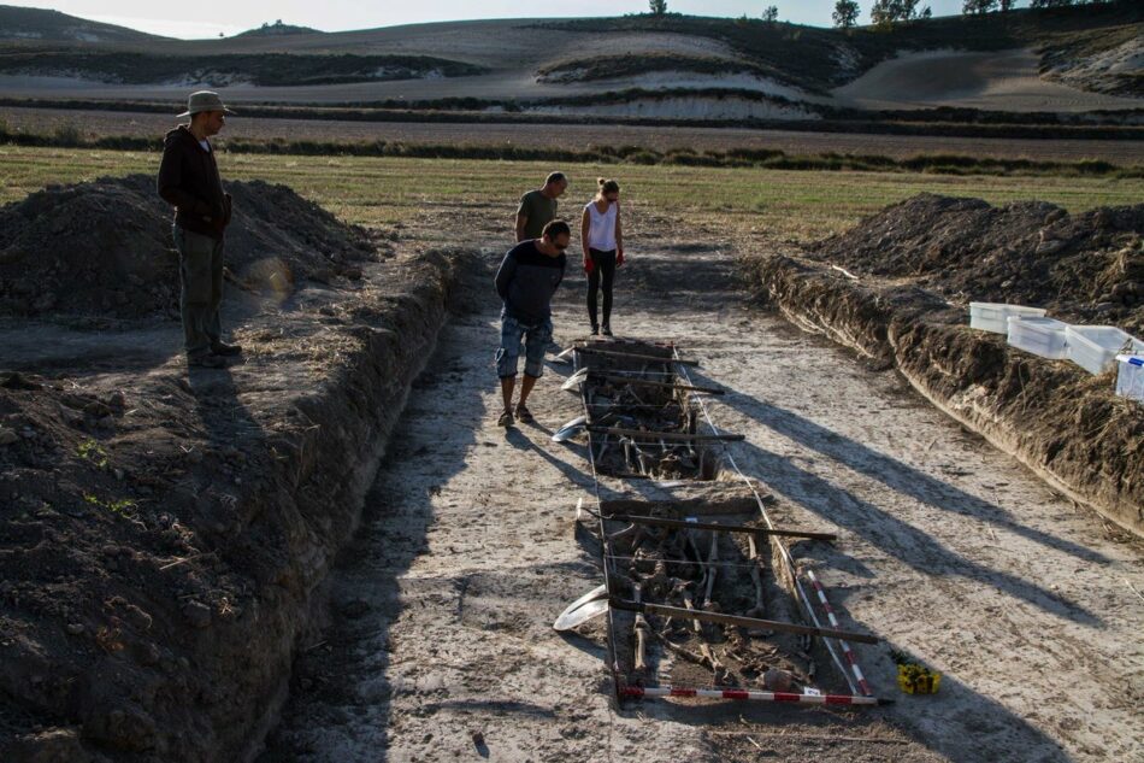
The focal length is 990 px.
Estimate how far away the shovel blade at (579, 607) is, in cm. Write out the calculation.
Endpoints: (552, 627), (607, 596)
Actual size ≈ 36.6 cm
Size in the image = sqrt((607 - 552)^2 + (627 - 596)^2) = 63 px
Distance = focal length * actual size / size in the image = 990 * 36.6 / 63 = 575.1 cm
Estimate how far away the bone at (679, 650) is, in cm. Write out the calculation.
Endpoints: (655, 636), (710, 665)
Actual size ≈ 35.7 cm
Size in the image = sqrt((710 - 655)^2 + (665 - 636)^2) = 62 px
Distance = focal length * actual size / size in the image = 990 * 35.7 / 62 = 570.0 cm
